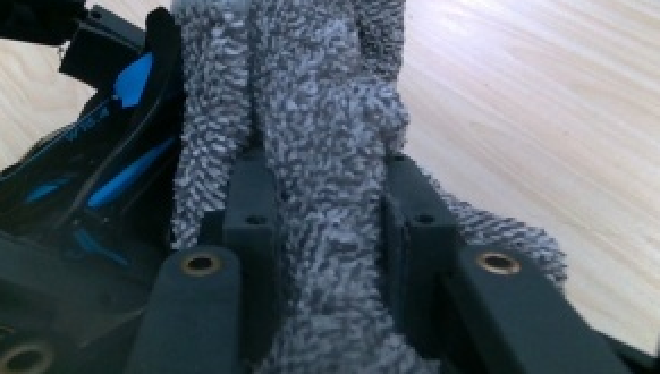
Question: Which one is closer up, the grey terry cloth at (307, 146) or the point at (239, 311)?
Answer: point at (239, 311)

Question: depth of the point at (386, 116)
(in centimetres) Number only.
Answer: 9.1

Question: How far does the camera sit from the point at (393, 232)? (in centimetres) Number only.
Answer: 8.2

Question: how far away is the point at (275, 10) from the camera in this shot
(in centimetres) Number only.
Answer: 9.5

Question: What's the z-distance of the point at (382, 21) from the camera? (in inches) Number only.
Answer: 4.4

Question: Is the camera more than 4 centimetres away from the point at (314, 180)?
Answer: Yes.

